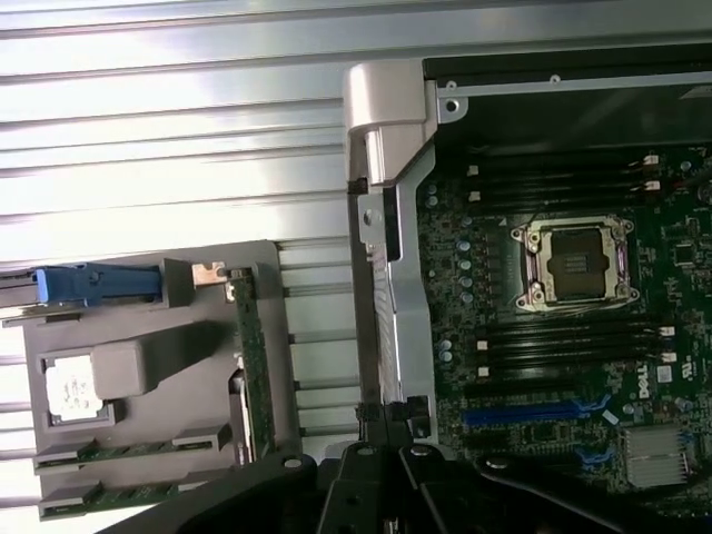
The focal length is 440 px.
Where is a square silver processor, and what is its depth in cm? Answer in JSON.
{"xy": [574, 266], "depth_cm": 35.3}
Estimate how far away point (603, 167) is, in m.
0.35
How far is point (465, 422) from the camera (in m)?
0.35
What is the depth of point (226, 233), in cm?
37.0
